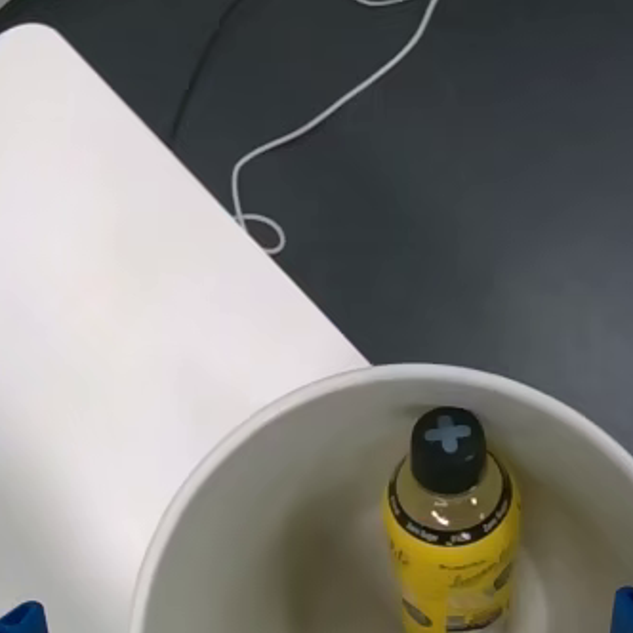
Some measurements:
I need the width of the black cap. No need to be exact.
Something like 29 millimeters.
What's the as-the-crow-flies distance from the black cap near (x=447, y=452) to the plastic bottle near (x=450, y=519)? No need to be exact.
Straight line: 37 millimeters.
